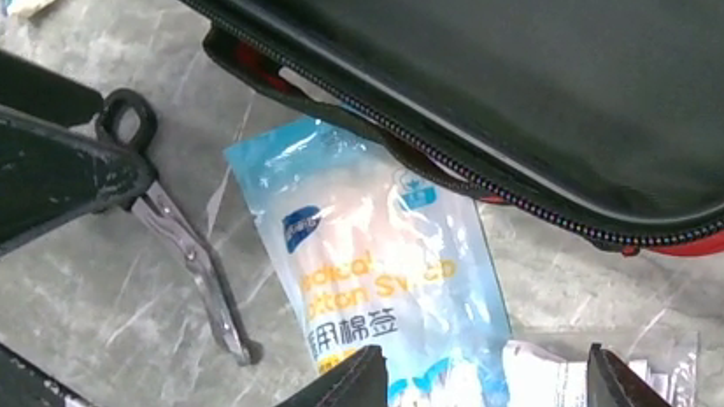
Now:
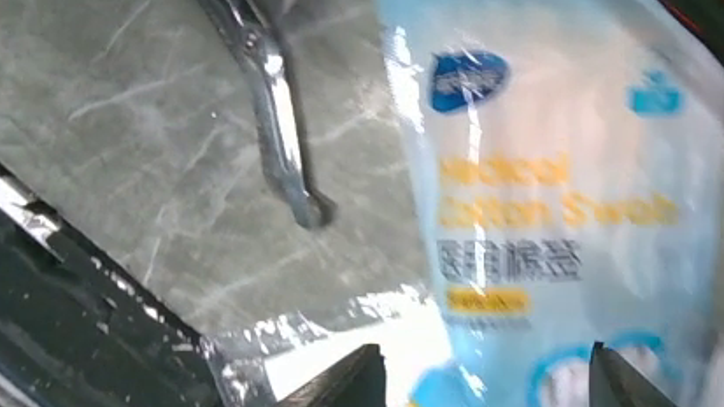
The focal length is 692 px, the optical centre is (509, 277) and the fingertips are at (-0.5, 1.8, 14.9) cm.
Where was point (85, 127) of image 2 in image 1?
[115, 347]
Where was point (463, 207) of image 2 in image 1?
[310, 306]
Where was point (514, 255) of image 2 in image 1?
[349, 328]
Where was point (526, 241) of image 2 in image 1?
[357, 316]
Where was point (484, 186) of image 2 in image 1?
[319, 287]
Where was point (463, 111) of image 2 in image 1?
[300, 245]
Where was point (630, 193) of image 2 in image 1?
[419, 264]
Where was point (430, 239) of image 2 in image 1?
[308, 340]
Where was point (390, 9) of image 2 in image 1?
[255, 202]
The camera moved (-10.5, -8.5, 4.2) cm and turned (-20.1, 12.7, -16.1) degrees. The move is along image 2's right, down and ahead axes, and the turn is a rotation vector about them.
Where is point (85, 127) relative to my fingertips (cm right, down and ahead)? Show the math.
Same point in image 1: (115, 347)
Lens distortion: small
With the camera's turn undone = (115, 347) rotated by (20.1, -12.7, 16.1) degrees = (-123, -76)
Shift in x = -123 - 85 = -208 px
Pixels from centre = -123 - 509 = -632 px
Depth = (focal length · move right - pixels from centre · move ahead) / shift = (692 · (-10.5) - (-632) · 4.2) / (-208) = (-7266 - (-2654.4)) / (-208) = -4611.6 / (-208) = 22.2 cm
Right of the camera ≈ -13.8 cm
Down from the camera ≈ -4.9 cm
From the fingertips = (right, down, depth) - fingertips = (-13.8, -4.9, 22.2) - (-0.5, 1.8, 14.9) = (-13.3, -6.7, 7.3) cm
Is that point where the fingertips would close? no
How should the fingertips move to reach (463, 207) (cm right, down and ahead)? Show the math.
Same point in image 1: (310, 306)
Lens distortion: small
With the camera's turn undone = (310, 306) rotated by (20.1, -12.7, 16.1) degrees = (147, -44)
Shift in x = 147 - 463 = -316 px
Pixels from centre = 147 - 509 = -362 px
Depth = (focal length · move right - pixels from centre · move ahead) / shift = (692 · (-10.5) - (-362) · 4.2) / (-316) = (-7266 - (-1520.4)) / (-316) = -5745.6 / (-316) = 18.2 cm
Right of the camera = (x - centre x) · depth / focal length = (463 - 509) · 18.2 / 692 = -1.2 cm
Down from the camera = (y - centre y) · depth / focal length = (207 - 277) · 18.2 / 692 = -1.8 cm
From the fingertips = (right, down, depth) - fingertips = (-1.2, -1.8, 18.2) - (-0.5, 1.8, 14.9) = (-0.7, -3.6, 3.3) cm
Is that point where the fingertips would close? no
